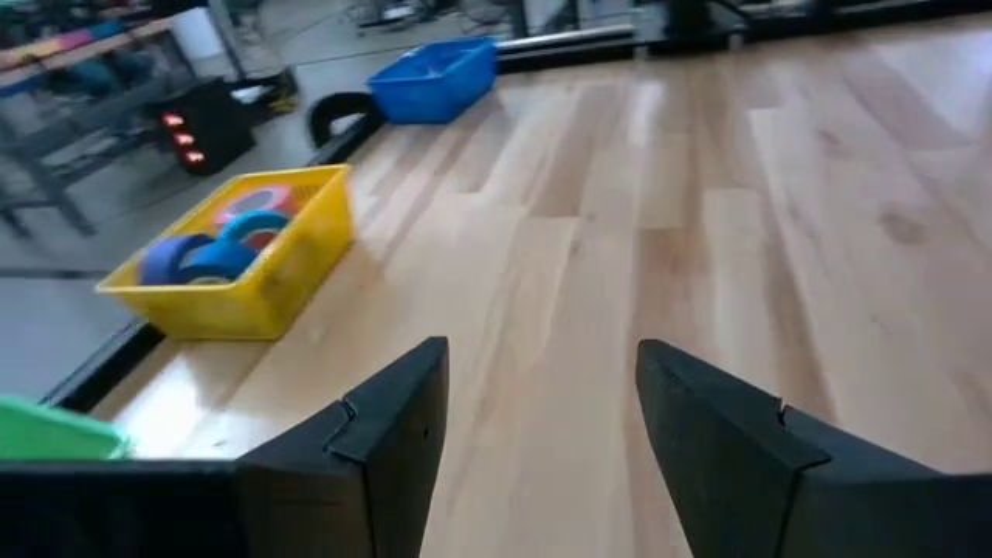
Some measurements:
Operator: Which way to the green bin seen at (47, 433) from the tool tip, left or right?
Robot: Left.
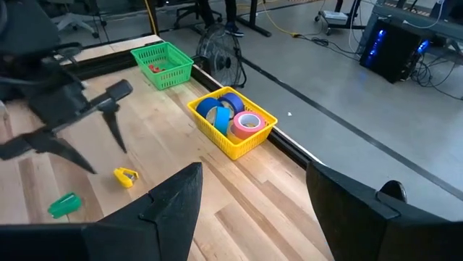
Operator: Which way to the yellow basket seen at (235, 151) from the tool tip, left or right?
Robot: Left.
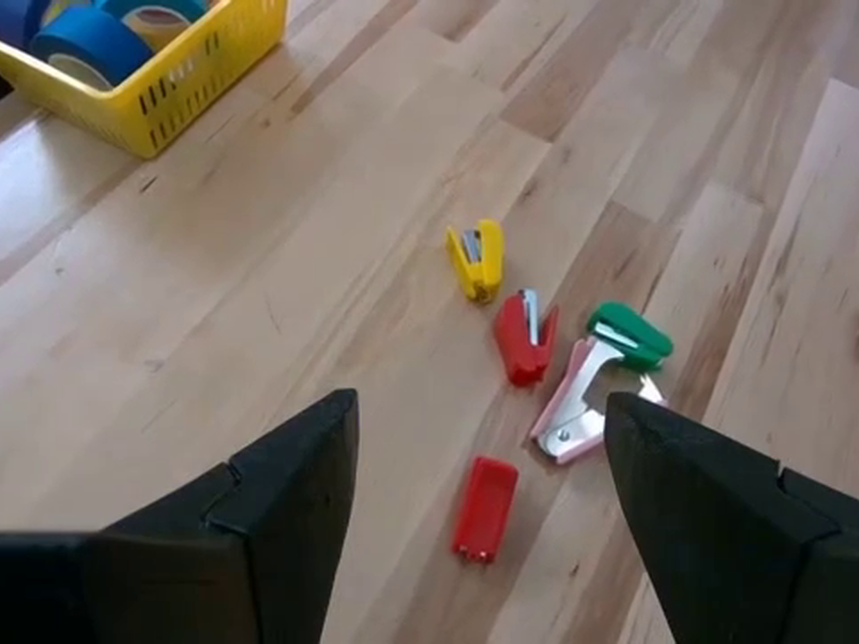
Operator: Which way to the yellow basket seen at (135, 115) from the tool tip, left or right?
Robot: Left.
